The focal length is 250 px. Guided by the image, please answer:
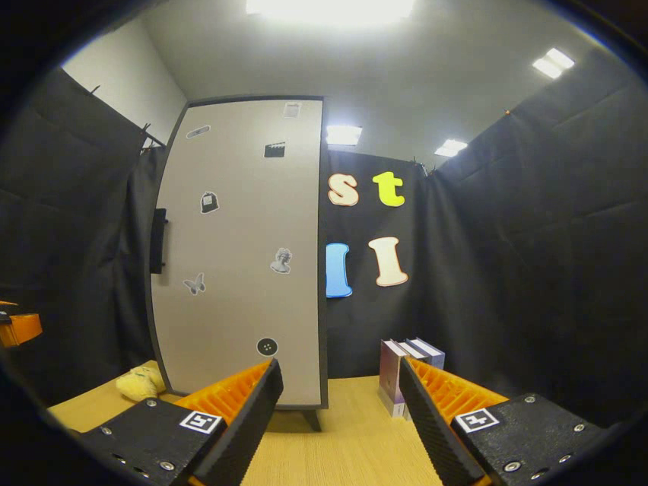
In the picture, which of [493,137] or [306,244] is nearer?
[306,244]

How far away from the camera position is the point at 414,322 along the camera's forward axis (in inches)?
41.19

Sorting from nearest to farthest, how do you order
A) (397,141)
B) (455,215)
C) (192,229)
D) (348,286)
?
1. (192,229)
2. (455,215)
3. (348,286)
4. (397,141)

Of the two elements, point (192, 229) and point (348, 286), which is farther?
point (348, 286)

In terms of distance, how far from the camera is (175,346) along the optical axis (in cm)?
40.3

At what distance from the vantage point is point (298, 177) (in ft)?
1.562

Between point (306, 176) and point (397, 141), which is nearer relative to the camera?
point (306, 176)

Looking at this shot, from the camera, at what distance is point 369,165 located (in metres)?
1.438

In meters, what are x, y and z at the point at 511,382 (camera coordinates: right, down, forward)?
(0.562, 0.479, 0.448)

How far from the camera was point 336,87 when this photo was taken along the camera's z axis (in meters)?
2.080

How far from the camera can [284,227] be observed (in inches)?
18.13

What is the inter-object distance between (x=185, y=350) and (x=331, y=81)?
2.714m

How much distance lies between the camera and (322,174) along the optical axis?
1.571 feet

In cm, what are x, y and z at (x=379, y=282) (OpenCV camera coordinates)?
(29.8, 23.9, 125.2)

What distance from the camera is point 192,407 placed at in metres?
0.074

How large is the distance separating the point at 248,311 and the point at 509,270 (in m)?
0.725

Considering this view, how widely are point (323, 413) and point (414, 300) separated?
0.768 m

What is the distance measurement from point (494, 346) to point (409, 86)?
8.810 feet

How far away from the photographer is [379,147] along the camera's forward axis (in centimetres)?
302.7

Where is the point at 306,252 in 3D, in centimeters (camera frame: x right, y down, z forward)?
(-3.4, 2.1, 45.7)

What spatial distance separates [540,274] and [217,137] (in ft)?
2.990

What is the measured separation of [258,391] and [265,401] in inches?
0.53

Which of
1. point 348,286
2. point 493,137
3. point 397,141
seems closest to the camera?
point 493,137
